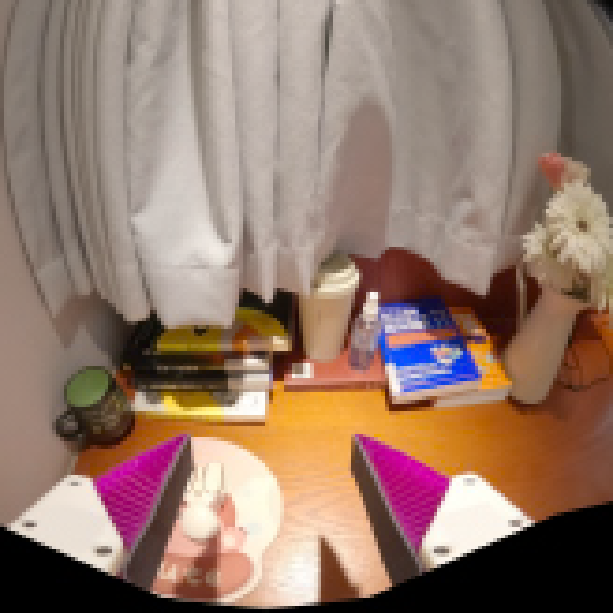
The range from the camera to pixel 147,177 is 274 millimetres.
The depth of pixel 323,72 is 258 millimetres.
Out of pixel 304,368 and pixel 99,536, the one further from the camera is pixel 304,368.
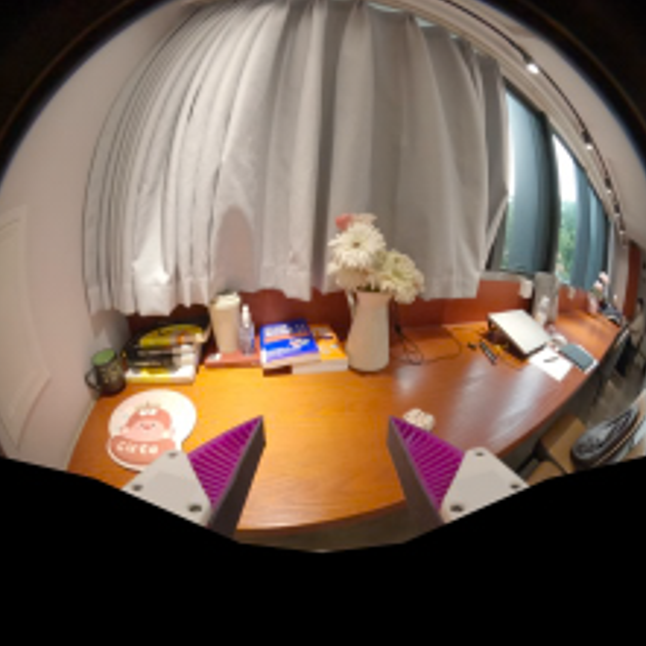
The range from the camera to pixel 206,206 is 477 millimetres.
The depth of pixel 349,217 is 554 millimetres.
Out of pixel 486,343 and pixel 507,390, the one further from the camera is pixel 486,343.
